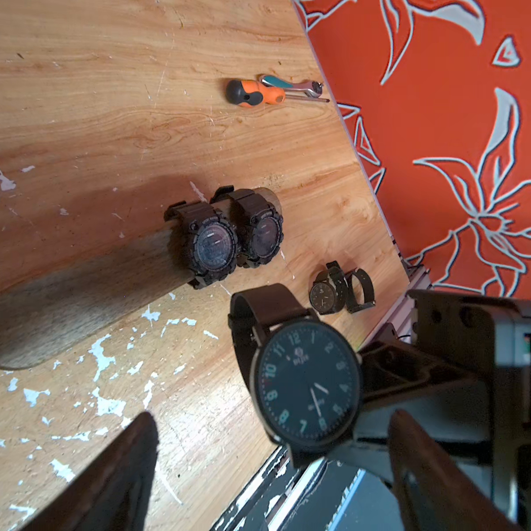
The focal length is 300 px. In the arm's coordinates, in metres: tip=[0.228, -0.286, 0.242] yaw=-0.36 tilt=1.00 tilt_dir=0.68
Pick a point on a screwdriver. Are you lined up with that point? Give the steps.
Screwdriver: at (248, 93)
Where the gripper would land if it went straight down: (263, 423)
Offset right in the picture ≈ 0.108 m (measured parallel to the ground, though from here the point appears left of the landing spot)
Offset up in the picture ≈ 0.353 m
Picture right, in the arm's axes = (cos(yaw), sin(yaw)) = (cos(-0.36), sin(-0.36)) = (0.936, -0.352)
Picture up, in the arm's axes = (-sin(yaw), cos(yaw)) = (0.352, 0.936)
Move = offset right × picture right + offset up × picture up = 0.108 × (0.936, -0.352) + 0.353 × (0.352, 0.936) = (0.225, 0.292) m
New position = tip + move = (0.228, -0.286) + (0.225, 0.292) = (0.453, 0.006) m
Distance to move = √(0.225² + 0.292²) = 0.369 m
Lined up (within 0.02 m)? 0.369 ≥ 0.02, so no
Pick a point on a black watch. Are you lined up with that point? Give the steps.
Black watch: at (257, 220)
Where the gripper would land if it went straight down: (263, 423)
Offset right in the picture ≈ 0.076 m (measured parallel to the ground, though from here the point appears left of the landing spot)
Offset up in the picture ≈ 0.134 m
Picture right, in the arm's axes = (cos(yaw), sin(yaw)) = (cos(-0.36), sin(-0.36)) = (0.936, -0.352)
Picture up, in the arm's axes = (-sin(yaw), cos(yaw)) = (0.352, 0.936)
Move = offset right × picture right + offset up × picture up = 0.076 × (0.936, -0.352) + 0.134 × (0.352, 0.936) = (0.118, 0.099) m
New position = tip + move = (0.228, -0.286) + (0.118, 0.099) = (0.346, -0.187) m
Distance to move = √(0.118² + 0.099²) = 0.154 m
Lined up (within 0.02 m)? 0.154 ≥ 0.02, so no
